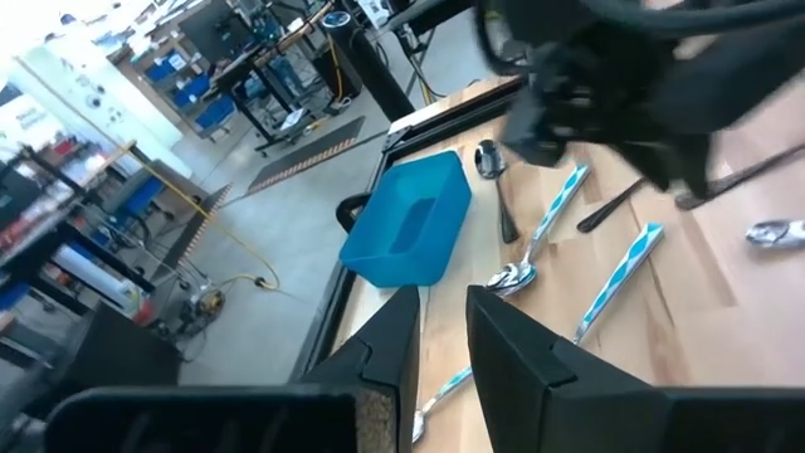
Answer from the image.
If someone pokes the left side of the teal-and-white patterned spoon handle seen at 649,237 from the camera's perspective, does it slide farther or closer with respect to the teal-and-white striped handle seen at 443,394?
farther
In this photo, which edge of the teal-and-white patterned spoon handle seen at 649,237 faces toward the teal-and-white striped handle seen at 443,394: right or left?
left
